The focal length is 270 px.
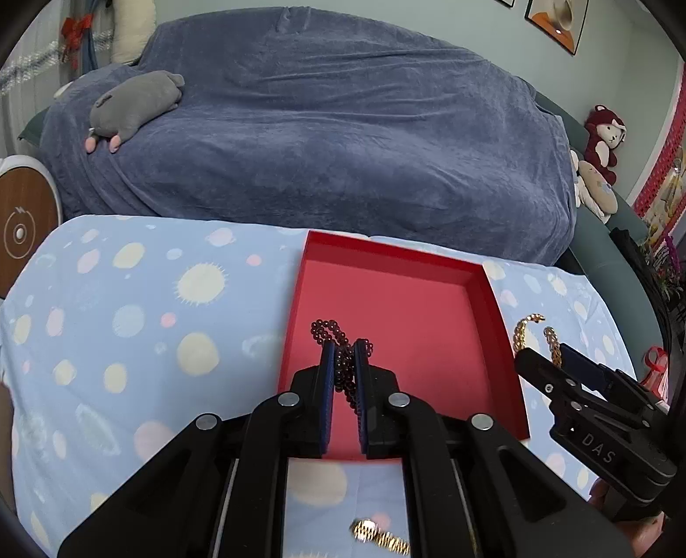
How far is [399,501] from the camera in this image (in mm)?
179

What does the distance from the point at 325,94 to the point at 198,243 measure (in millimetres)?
866

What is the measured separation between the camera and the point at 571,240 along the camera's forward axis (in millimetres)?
900

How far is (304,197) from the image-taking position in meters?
0.747

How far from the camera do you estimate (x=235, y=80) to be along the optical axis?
841mm

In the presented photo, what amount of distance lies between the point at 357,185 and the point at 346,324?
551 millimetres

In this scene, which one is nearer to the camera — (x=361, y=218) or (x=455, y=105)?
(x=361, y=218)

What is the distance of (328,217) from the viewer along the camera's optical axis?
800 mm

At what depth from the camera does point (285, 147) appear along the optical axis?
68.9 centimetres

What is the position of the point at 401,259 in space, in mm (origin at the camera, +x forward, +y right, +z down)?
(340, 75, -25)

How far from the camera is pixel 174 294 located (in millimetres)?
275

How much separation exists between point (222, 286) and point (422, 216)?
2.248 ft

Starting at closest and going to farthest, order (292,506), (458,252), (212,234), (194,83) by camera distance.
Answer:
(292,506), (212,234), (458,252), (194,83)

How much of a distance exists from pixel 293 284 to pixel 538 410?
366mm

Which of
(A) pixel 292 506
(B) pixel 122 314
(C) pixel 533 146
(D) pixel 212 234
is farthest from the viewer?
(C) pixel 533 146

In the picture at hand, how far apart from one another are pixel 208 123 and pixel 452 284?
0.890 metres

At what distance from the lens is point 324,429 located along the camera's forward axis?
0.068m

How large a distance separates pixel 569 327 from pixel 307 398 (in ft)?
1.715

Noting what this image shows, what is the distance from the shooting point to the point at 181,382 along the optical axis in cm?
21.4

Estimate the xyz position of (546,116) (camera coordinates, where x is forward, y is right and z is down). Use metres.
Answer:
(0.928, 1.086, -0.867)

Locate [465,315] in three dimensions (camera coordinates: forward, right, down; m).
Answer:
(0.336, 0.165, 0.049)

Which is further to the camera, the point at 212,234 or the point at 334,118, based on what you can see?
the point at 334,118

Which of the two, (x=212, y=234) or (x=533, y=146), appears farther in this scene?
(x=533, y=146)
